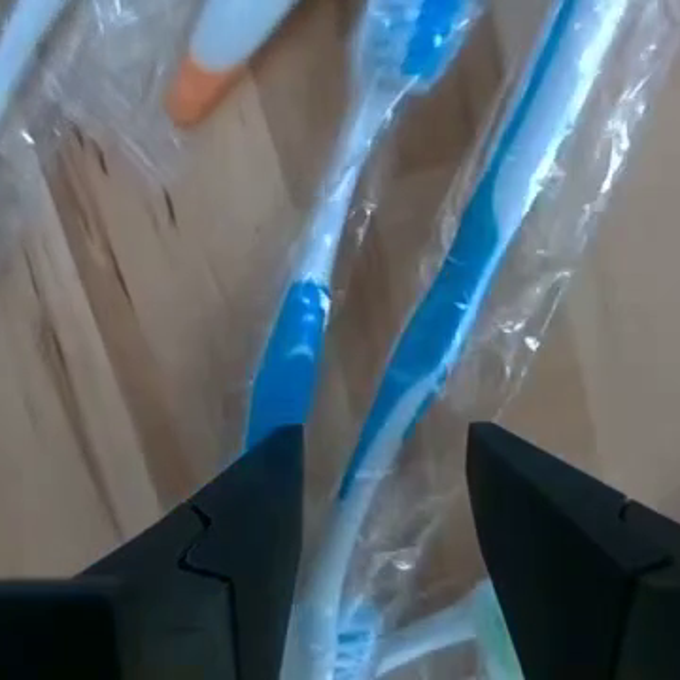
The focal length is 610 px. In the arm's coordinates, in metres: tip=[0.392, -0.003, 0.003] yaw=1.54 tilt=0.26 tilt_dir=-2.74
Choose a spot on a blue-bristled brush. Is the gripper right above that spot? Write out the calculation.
Blue-bristled brush: pixel (410, 31)
Where the gripper would land: (396, 441)
Offset right in the picture ≈ 0.002 m
Offset up in the picture ≈ 0.069 m
Picture right, in the arm's axes = (cos(yaw), sin(yaw)) = (cos(1.54), sin(1.54)) = (0.031, 1.000)
Picture up, in the arm's axes = (-sin(yaw), cos(yaw)) = (-1.000, 0.031)
Move = offset right × picture right + offset up × picture up = 0.002 × (0.031, 1.000) + 0.069 × (-1.000, 0.031) = (-0.069, 0.004) m
Target = tip + move = (0.392, -0.003) + (-0.069, 0.004) = (0.323, 0.001) m
Distance to move = √((-0.069)² + 0.004²) = 0.069 m
Lined up (within 0.02 m)? 0.069 ≥ 0.02, so no
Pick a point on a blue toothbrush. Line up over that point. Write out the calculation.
Blue toothbrush: pixel (582, 27)
Where the gripper would land: (396, 441)
Offset right in the picture ≈ 0.030 m
Offset up in the picture ≈ 0.070 m
Picture right, in the arm's axes = (cos(yaw), sin(yaw)) = (cos(1.54), sin(1.54)) = (0.031, 1.000)
Picture up, in the arm's axes = (-sin(yaw), cos(yaw)) = (-1.000, 0.031)
Move = offset right × picture right + offset up × picture up = 0.030 × (0.031, 1.000) + 0.070 × (-1.000, 0.031) = (-0.069, 0.032) m
Target = tip + move = (0.392, -0.003) + (-0.069, 0.032) = (0.323, 0.029) m
Distance to move = √((-0.069)² + 0.032²) = 0.076 m
Lined up before moving (within 0.02 m)? 0.076 ≥ 0.02, so no
